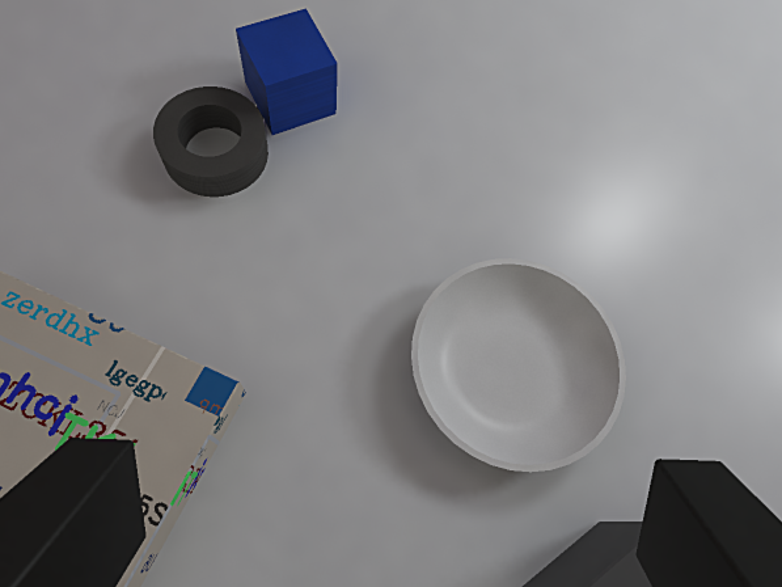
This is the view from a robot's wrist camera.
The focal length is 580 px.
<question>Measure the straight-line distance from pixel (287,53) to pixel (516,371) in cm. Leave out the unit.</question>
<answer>19.7</answer>
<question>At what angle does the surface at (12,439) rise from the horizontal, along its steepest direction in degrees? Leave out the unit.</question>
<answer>0</answer>
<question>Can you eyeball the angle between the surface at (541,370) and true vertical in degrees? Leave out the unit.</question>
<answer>90</answer>
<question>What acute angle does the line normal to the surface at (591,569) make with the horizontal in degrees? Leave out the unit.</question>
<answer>0</answer>
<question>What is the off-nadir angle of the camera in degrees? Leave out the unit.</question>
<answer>23</answer>
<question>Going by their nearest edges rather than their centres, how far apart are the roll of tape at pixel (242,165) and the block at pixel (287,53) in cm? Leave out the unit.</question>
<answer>0.4</answer>
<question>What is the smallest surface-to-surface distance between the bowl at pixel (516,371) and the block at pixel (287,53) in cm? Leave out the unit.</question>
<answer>12.1</answer>
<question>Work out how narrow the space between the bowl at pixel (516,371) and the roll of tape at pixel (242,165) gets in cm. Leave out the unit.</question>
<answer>11.4</answer>
